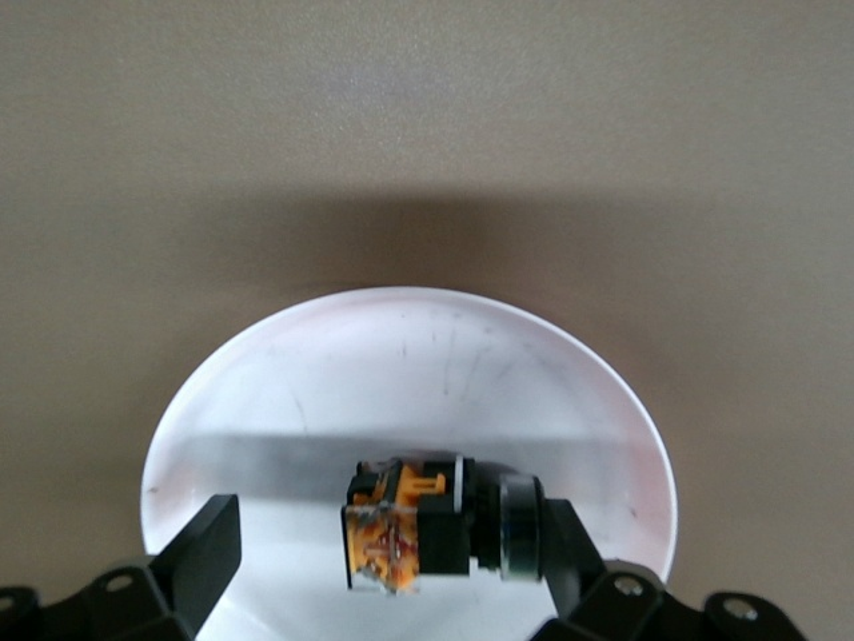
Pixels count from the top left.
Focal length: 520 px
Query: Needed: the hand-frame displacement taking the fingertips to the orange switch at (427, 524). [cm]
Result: right 1.0 centimetres; down 0.3 centimetres; back 0.2 centimetres
